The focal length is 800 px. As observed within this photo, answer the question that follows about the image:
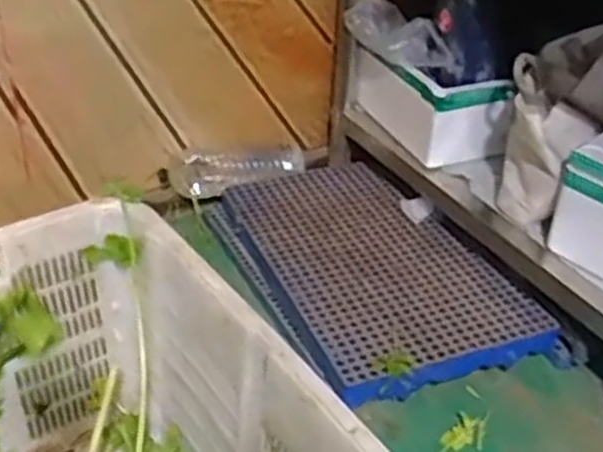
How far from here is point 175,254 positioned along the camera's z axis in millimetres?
989

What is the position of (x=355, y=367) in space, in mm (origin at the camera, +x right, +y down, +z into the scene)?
(84, 220, 1238)

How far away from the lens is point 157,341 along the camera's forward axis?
109.2 cm

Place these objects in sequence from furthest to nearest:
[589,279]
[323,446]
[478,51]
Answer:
[478,51] > [589,279] > [323,446]

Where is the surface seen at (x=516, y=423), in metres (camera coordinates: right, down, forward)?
(0.342, 0.315, 1.262)

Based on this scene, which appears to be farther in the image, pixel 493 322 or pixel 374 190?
pixel 374 190

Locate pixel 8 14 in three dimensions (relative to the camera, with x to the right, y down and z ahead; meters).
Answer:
(-0.569, -0.411, 1.562)

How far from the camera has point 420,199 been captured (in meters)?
1.622

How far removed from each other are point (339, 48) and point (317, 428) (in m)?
1.068

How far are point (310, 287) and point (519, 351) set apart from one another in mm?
377

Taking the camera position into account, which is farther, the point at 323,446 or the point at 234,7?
the point at 234,7

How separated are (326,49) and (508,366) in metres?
0.785

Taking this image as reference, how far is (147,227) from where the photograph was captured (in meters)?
1.033

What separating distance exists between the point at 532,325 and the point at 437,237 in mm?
290

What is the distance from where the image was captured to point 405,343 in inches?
51.12

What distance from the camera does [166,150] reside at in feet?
5.383

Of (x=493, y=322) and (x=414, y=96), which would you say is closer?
(x=493, y=322)

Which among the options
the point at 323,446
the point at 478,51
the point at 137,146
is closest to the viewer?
the point at 323,446

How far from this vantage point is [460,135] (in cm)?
151.8

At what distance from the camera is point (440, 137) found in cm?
150.5

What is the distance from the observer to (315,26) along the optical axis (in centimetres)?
170.5

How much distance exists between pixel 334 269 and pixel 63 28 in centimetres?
71.0

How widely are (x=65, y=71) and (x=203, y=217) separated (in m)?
0.407
